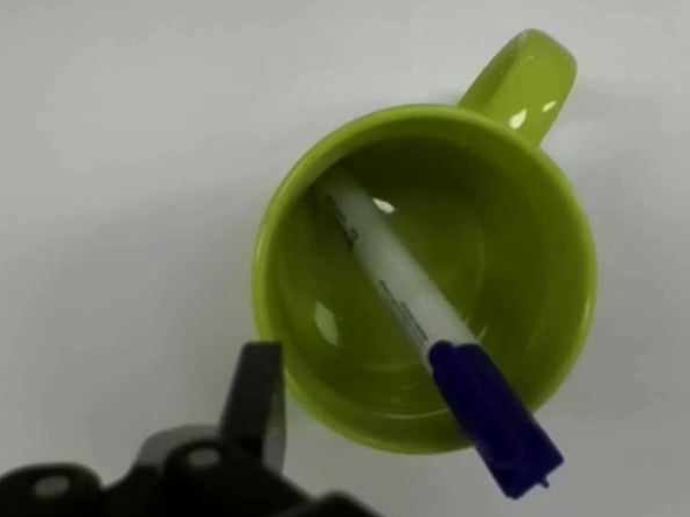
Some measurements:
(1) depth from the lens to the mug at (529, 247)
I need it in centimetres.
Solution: 25.3 cm
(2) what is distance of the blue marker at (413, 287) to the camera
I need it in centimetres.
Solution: 23.2 cm
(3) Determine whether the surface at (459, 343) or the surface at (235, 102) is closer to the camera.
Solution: The surface at (459, 343)
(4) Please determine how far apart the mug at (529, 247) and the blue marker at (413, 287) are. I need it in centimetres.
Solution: 4.3 cm
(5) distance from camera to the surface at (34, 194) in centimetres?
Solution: 29.5 cm
